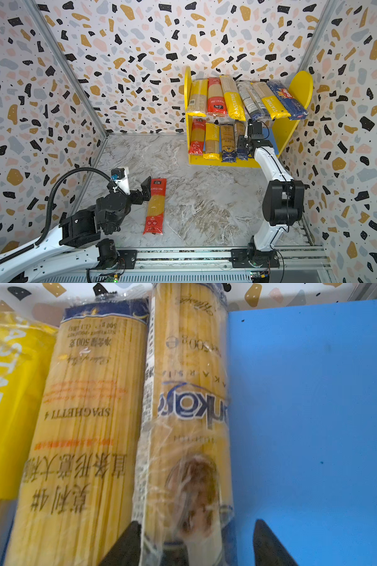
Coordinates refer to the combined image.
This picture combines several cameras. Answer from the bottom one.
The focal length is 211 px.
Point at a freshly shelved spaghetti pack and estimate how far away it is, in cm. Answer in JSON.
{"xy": [187, 371], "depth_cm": 14.3}
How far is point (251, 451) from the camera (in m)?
0.157
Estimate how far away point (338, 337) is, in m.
0.186
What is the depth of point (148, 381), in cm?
15.0
